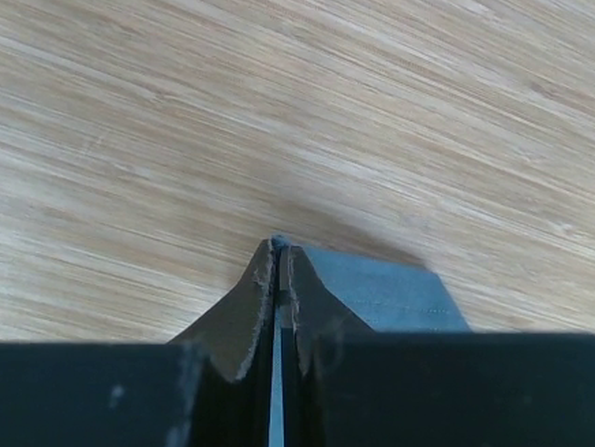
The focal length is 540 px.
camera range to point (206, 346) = 8.0 centimetres
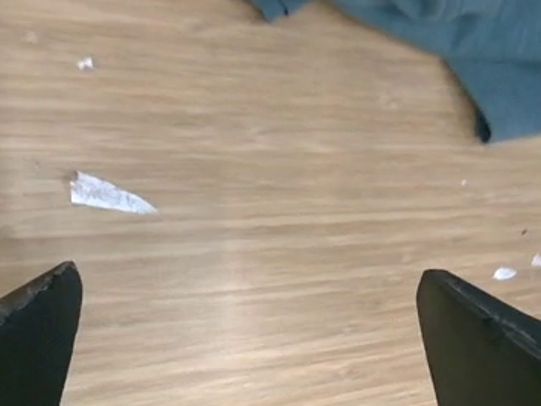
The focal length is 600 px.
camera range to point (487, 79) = 32.8 centimetres
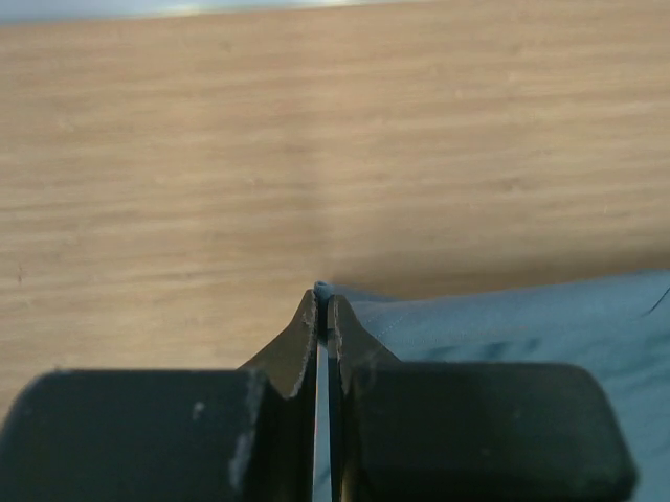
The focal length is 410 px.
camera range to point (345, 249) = 31.0 centimetres
